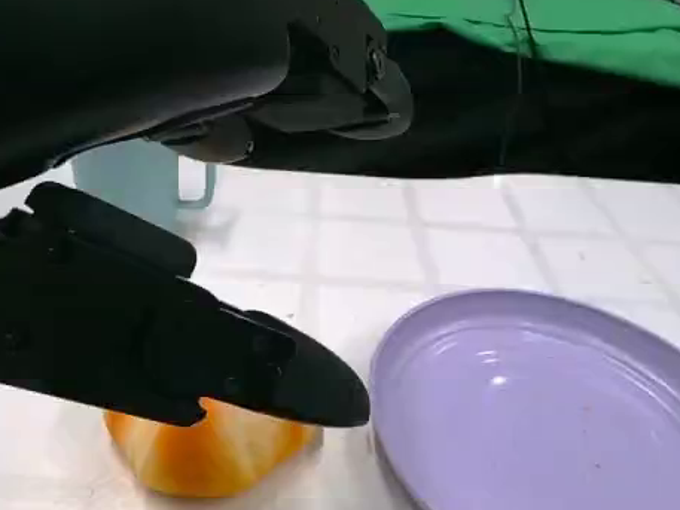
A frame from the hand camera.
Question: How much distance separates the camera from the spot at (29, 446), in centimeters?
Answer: 27.8 centimeters

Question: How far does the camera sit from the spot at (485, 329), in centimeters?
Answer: 36.9 centimeters

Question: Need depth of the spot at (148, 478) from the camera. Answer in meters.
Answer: 0.257 meters

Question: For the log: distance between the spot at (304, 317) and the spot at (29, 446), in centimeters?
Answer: 17.4 centimeters

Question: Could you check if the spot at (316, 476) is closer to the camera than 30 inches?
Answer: yes

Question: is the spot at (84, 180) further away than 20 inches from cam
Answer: no

